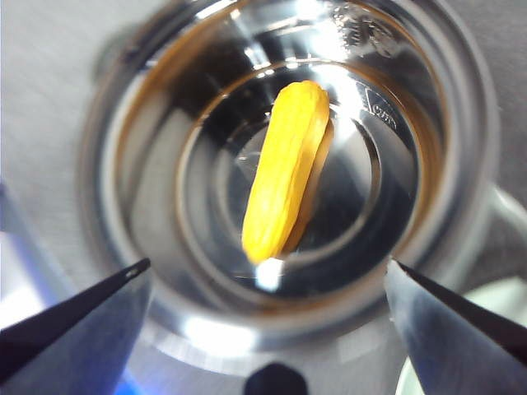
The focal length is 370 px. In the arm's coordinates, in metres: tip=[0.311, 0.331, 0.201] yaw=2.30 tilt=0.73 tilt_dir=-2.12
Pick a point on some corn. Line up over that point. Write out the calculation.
Corn: pixel (300, 109)
Spot straight below the gripper: (322, 297)
Gap right in the picture ≈ -0.002 m
Gap up in the picture ≈ 0.121 m
Picture right, in the arm's axes = (cos(yaw), sin(yaw)) = (cos(2.30), sin(2.30)) = (-0.666, 0.746)
Picture up, in the arm's axes = (-sin(yaw), cos(yaw)) = (-0.746, -0.666)
Move = gap right × picture right + gap up × picture up = -0.002 × (-0.666, 0.746) + 0.121 × (-0.746, -0.666) = (-0.089, -0.082) m
New position = tip + move = (0.311, 0.331) + (-0.089, -0.082) = (0.222, 0.249) m
Distance to move = √((-0.089)² + (-0.082)²) = 0.121 m
Lined up to begin with (within 0.02 m)? 0.121 ≥ 0.02, so no
